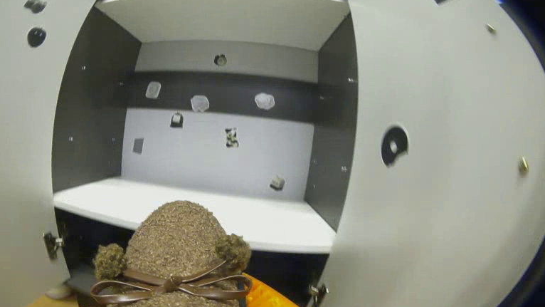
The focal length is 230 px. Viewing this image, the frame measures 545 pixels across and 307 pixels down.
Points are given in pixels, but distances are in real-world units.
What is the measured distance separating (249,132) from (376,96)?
14.31 inches

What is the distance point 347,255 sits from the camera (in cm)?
24.2

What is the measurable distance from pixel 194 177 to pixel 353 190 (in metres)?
0.412

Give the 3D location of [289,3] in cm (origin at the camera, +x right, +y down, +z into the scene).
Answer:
(5.1, -33.0, 35.5)

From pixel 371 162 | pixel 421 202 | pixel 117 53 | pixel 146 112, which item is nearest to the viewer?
pixel 421 202

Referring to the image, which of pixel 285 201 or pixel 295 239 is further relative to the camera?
pixel 285 201

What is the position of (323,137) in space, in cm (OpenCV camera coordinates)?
(11.1, -4.0, 48.3)

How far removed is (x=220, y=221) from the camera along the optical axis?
13.02 inches

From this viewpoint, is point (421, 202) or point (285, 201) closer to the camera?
point (421, 202)

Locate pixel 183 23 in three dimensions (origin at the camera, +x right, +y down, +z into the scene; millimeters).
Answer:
(-190, -354, 427)

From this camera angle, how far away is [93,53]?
1.017 ft

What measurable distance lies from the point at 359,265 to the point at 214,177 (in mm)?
428

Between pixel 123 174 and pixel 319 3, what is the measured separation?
0.667 metres

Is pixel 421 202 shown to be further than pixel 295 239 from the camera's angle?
No

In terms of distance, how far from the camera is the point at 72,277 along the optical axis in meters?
0.246

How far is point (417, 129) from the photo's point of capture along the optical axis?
0.166 metres

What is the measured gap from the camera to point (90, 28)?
26.9cm

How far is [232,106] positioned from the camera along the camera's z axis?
1.800ft

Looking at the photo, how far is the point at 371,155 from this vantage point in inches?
9.46

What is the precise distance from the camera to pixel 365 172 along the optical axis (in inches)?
9.85

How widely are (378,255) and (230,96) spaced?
0.499 metres

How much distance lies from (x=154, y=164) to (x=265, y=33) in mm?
483

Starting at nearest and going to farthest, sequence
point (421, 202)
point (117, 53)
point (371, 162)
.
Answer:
point (421, 202) → point (371, 162) → point (117, 53)
